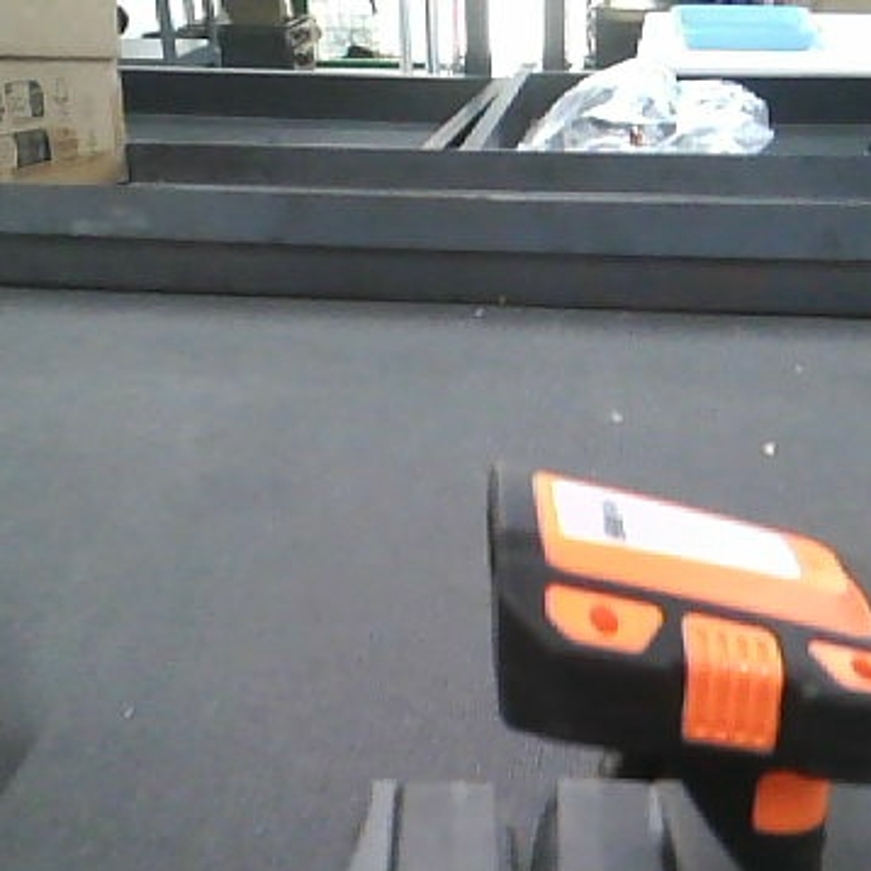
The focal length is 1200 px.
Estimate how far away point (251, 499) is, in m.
0.637
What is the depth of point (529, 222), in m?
0.840
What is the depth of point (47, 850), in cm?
42.4
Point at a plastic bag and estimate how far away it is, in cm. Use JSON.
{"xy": [631, 108], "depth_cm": 152.6}
